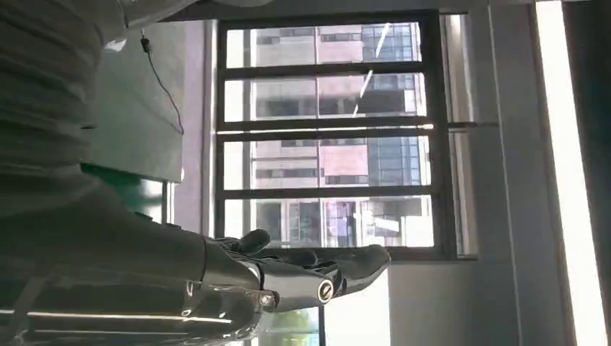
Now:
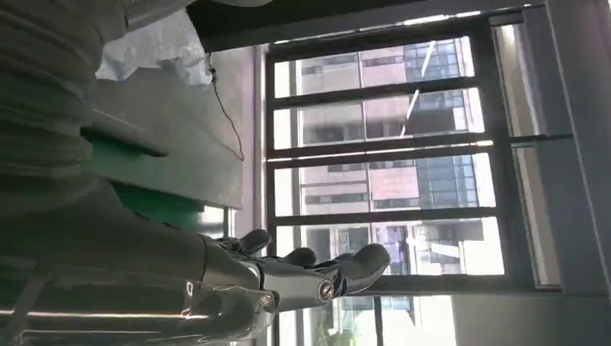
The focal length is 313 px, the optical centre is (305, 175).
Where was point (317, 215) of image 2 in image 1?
[268, 190]
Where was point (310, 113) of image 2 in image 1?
[264, 85]
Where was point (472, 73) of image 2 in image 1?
[420, 59]
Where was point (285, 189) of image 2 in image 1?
[235, 162]
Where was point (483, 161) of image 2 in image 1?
[425, 143]
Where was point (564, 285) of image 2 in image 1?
[480, 254]
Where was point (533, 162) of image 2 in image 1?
[466, 146]
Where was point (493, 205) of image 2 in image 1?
[430, 184]
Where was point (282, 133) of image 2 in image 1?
[234, 105]
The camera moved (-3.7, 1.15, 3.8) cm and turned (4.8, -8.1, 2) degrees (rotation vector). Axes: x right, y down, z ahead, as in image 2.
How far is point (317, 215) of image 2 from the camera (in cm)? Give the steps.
In image 1: (268, 190)
Lens distortion: small
Without the rotation = (268, 190) rotated by (-4.8, 8.1, -2) degrees = (313, 217)
Shift in x = 313 − 317 = -4 px, too small to triangulate
Estimated depth ≈ 273.8 cm
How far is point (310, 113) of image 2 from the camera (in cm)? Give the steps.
In image 1: (264, 85)
Lens distortion: small
Without the rotation = (264, 85) rotated by (-4.8, 8.1, -2) degrees = (306, 114)
Shift in x = 306 − 310 = -4 px, too small to triangulate
Estimated depth ≈ 297.6 cm
